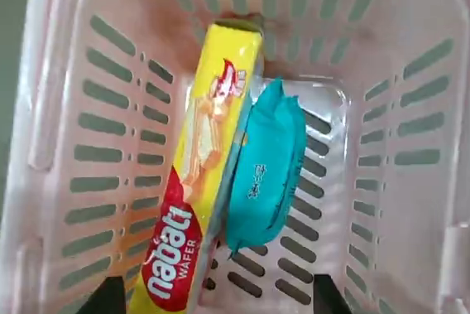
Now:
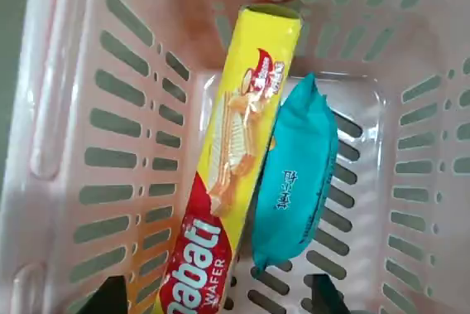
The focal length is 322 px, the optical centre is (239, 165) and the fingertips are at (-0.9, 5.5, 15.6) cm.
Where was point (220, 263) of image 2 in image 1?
[192, 242]
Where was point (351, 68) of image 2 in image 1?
[320, 71]
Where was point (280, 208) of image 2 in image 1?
[250, 197]
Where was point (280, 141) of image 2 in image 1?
[252, 137]
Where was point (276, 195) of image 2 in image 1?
[248, 185]
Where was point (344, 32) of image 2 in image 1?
[307, 41]
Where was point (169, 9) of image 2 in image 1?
[149, 24]
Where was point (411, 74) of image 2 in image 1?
[369, 77]
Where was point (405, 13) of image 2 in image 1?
[354, 26]
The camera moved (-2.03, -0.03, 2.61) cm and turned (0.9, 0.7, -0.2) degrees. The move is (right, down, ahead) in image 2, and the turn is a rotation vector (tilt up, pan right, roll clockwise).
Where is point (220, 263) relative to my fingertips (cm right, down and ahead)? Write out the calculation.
Match in image 1: (192, 242)
Lens distortion: small
Corrected for the turn = (192, 242) rotated by (-0.9, -0.7, 0.2) degrees = (188, 247)
Shift in x = 188 - 220 = -32 px
Pixels from centre = 188 - 239 = -51 px
Depth = (focal length * move right - pixels from centre * move ahead) / shift = (322 * (-2.03) - (-51) * 2.61) / (-32) = (-653.66 - (-133.11)) / (-32) = -520.55 / (-32) = 16.3 cm
Right of the camera = (x - centre x) * depth / focal length = (220 - 239) * 16.3 / 322 = -1.0 cm
Down from the camera = (y - centre y) * depth / focal length = (263 - 165) * 16.3 / 322 = 5.0 cm
From the fingertips = (right, down, depth) - fingertips = (-1.0, 5.0, 16.3) - (-0.9, 5.5, 15.6) = (-0.1, -0.5, 0.7) cm
If I closed now, would that point be between the fingertips? maybe
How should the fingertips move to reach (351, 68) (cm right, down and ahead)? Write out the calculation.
Match in image 1: (320, 71)
Lens distortion: small
Corrected for the turn = (320, 71) rotated by (-0.9, -0.7, 0.2) degrees = (316, 77)
Shift in x = 316 - 351 = -35 px
Pixels from centre = 316 - 239 = 77 px
Depth = (focal length * move right - pixels from centre * move ahead) / shift = (322 * (-2.03) - 77 * 2.61) / (-35) = (-653.66 - 200.97) / (-35) = -854.63 / (-35) = 24.4 cm
Right of the camera = (x - centre x) * depth / focal length = (351 - 239) * 24.4 / 322 = 8.5 cm
Down from the camera = (y - centre y) * depth / focal length = (68 - 165) * 24.4 / 322 = -7.4 cm
From the fingertips = (right, down, depth) - fingertips = (8.5, -7.4, 24.4) - (-0.9, 5.5, 15.6) = (9.4, -12.9, 8.8) cm
If I closed now, would that point be between the fingertips? no
